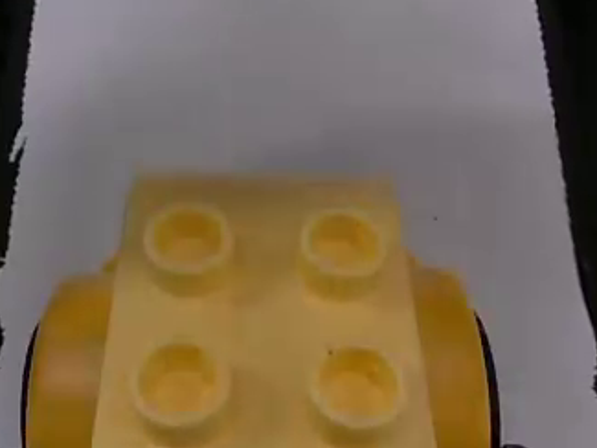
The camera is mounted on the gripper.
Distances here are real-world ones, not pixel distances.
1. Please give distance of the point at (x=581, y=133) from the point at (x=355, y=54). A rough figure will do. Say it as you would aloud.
four inches
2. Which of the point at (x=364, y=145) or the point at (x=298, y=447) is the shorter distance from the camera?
the point at (x=298, y=447)
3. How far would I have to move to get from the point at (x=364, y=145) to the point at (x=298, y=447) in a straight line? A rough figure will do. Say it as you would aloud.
four inches
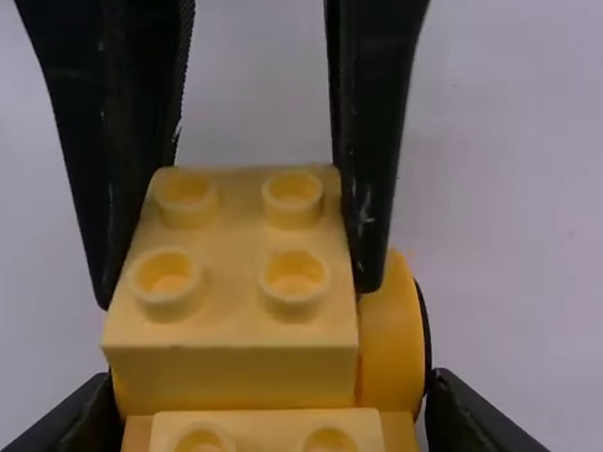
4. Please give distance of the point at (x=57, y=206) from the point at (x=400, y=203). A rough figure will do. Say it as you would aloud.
four inches
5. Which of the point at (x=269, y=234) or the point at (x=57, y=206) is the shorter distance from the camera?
the point at (x=269, y=234)
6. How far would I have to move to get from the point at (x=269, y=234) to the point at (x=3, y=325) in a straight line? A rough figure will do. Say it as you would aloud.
three inches
